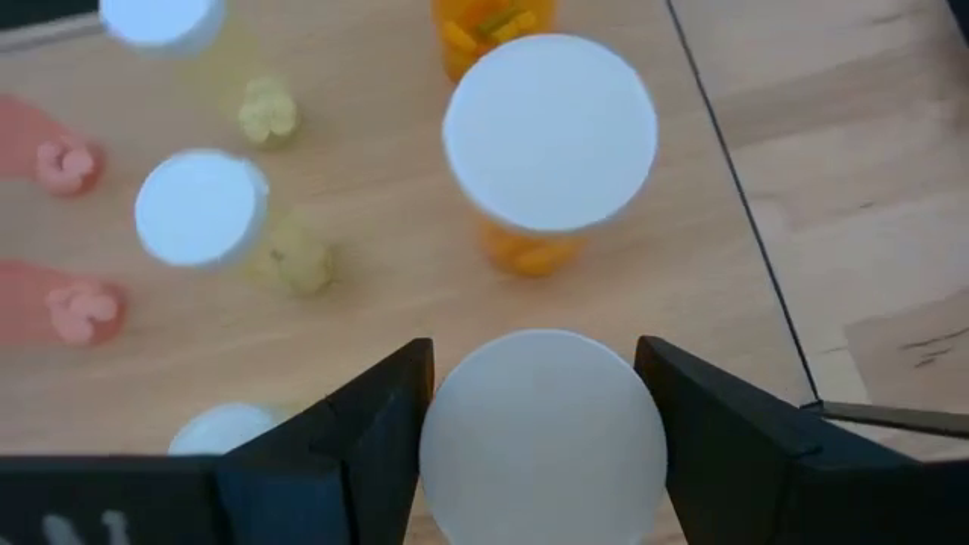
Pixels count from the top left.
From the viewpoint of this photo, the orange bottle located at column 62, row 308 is 16.6 cm away.
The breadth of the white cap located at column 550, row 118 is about 4.9 cm.
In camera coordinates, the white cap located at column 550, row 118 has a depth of 11.4 cm.
